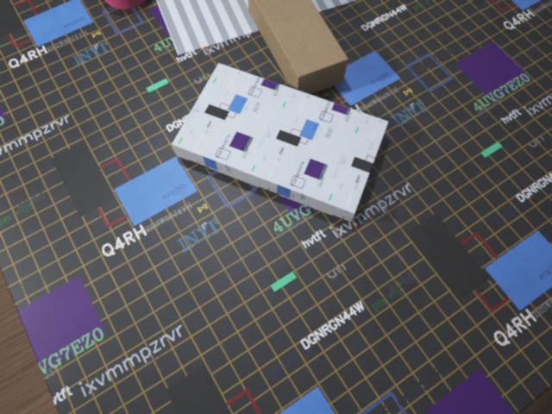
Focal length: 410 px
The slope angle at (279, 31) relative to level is 1 degree.
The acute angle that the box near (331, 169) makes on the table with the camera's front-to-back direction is 68 degrees.
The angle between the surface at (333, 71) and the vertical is 0 degrees.
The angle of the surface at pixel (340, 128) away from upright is 90 degrees.
